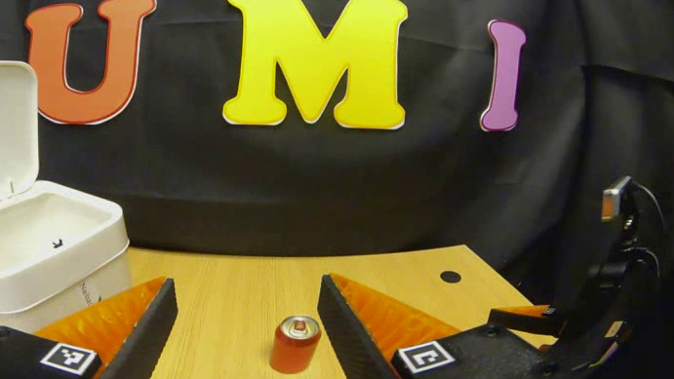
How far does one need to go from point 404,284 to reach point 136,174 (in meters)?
0.602

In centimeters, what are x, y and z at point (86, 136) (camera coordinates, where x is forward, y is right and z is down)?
(44.3, -46.9, -10.4)

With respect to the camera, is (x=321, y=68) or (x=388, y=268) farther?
(x=388, y=268)

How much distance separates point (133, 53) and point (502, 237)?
1.026 meters

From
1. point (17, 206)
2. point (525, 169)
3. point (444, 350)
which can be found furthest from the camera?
point (525, 169)

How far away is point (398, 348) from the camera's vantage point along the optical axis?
0.307 ft

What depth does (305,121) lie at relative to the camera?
1.772ft

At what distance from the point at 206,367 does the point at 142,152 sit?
1.449 ft

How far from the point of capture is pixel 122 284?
0.266m

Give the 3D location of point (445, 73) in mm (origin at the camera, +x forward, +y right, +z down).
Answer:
(558, 228, -247)

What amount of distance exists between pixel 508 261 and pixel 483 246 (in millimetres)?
158

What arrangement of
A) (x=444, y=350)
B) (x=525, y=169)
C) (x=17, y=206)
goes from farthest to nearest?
(x=525, y=169) → (x=17, y=206) → (x=444, y=350)

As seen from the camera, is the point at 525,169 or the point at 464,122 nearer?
the point at 464,122

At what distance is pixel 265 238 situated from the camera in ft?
2.091

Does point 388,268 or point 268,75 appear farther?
point 388,268

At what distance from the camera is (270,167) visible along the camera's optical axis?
1.827ft

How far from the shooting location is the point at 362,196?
0.625m

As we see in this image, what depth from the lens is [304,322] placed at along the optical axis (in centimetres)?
37.5

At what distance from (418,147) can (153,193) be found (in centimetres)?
53.1

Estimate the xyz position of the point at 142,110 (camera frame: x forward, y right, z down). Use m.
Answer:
(0.463, -0.344, -0.158)

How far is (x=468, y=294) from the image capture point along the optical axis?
62.6 centimetres

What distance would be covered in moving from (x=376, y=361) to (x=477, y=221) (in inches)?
30.21

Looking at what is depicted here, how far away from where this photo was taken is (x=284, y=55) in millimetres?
488
